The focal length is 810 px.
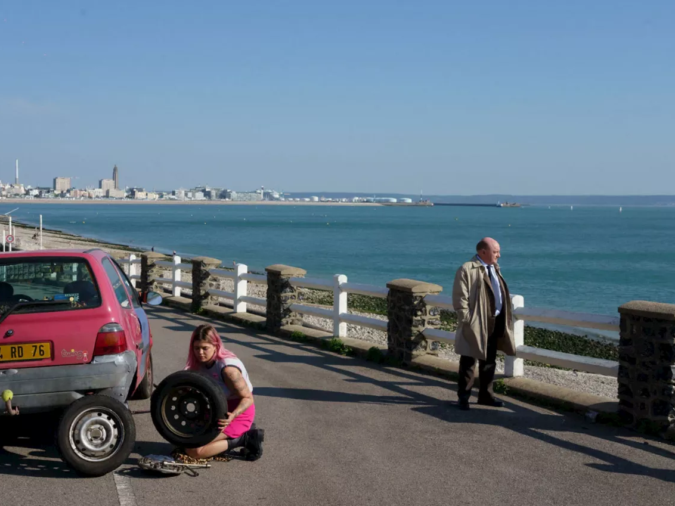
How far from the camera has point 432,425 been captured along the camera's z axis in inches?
306

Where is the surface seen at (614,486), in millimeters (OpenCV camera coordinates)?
(2034, 1712, 5958)

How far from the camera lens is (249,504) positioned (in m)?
5.46

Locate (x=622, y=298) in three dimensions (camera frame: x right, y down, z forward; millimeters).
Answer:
(15386, 2445, 43761)

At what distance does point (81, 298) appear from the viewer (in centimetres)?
644

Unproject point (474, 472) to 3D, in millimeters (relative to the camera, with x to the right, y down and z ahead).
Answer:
(1054, 1694, 6247)

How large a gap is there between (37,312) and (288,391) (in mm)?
3751

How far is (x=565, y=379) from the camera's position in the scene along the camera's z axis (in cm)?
1585

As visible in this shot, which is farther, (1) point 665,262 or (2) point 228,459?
(1) point 665,262

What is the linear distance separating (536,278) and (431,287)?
4533 centimetres

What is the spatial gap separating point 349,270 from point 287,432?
53.1m

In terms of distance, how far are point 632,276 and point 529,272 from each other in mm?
7435

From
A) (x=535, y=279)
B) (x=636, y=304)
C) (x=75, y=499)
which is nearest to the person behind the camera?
(x=75, y=499)

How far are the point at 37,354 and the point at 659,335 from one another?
537 cm

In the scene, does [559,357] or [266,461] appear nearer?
[266,461]

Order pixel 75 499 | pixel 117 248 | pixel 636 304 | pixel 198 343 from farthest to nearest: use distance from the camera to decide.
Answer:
pixel 117 248
pixel 636 304
pixel 198 343
pixel 75 499

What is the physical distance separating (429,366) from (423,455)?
3.82 m

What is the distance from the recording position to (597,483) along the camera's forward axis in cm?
601

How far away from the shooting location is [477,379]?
9728 mm

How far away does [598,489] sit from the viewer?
5.88 meters

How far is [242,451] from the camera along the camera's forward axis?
259 inches

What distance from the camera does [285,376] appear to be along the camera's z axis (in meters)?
10.3

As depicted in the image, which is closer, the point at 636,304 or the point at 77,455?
the point at 77,455
